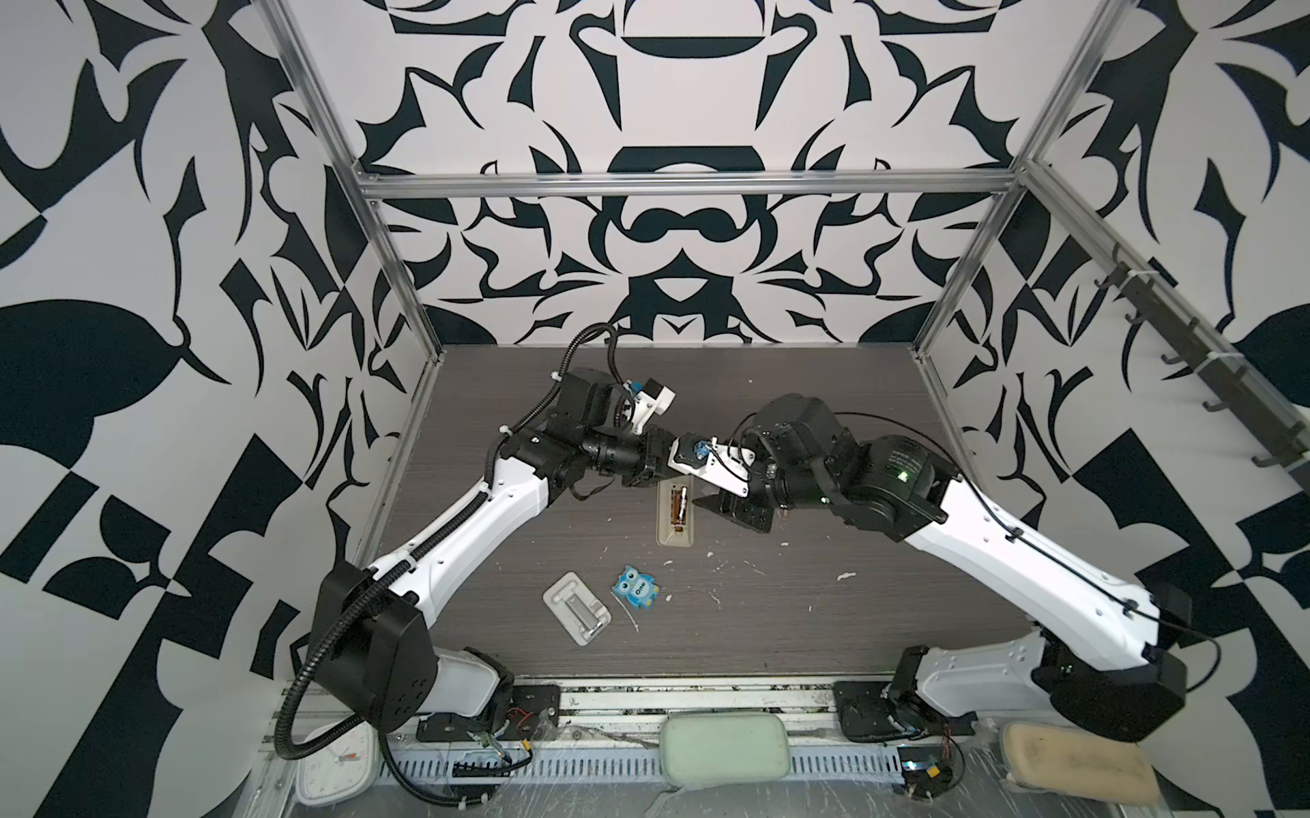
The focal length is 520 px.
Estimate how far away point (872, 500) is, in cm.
43.8
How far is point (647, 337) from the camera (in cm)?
126.7
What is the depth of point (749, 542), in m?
0.926
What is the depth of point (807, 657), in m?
0.806
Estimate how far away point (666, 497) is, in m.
0.677
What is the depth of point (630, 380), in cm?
73.4
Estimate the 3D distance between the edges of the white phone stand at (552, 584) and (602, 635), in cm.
11.5
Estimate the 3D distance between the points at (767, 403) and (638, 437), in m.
0.224
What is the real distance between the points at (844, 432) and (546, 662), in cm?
60.7
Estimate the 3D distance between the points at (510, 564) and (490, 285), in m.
0.605
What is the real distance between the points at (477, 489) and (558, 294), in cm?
72.7
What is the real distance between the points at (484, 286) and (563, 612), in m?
0.710
